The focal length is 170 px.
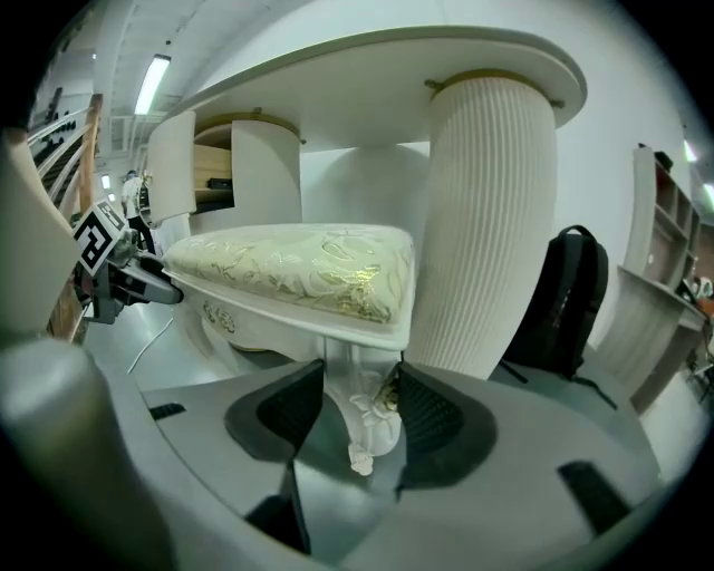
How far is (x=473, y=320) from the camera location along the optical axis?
28.3cm

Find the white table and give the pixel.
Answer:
(391, 67)

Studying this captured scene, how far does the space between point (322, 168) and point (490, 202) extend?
2.410ft

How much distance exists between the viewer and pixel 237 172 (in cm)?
31.1

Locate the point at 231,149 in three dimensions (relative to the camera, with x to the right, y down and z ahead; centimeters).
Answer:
(-30.3, -31.4, 28.1)

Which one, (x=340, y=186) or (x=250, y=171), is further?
(x=340, y=186)

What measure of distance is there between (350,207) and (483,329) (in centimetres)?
67.3

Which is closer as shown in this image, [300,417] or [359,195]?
[300,417]

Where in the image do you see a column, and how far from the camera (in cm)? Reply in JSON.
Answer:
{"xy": [482, 224], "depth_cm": 23.0}

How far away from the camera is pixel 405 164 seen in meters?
0.572

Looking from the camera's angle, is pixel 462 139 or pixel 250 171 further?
pixel 250 171

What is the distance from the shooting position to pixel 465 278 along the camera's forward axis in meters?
0.274

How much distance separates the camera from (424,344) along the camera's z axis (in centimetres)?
37.9

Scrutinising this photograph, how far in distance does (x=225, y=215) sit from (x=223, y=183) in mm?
79

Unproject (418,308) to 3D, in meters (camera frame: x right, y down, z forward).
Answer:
(0.142, 0.063, 0.386)

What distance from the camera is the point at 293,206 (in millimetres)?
480

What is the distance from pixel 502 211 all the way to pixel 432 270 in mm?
172

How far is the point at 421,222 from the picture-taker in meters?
0.633

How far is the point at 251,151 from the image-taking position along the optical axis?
0.311m

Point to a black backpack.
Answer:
(572, 302)
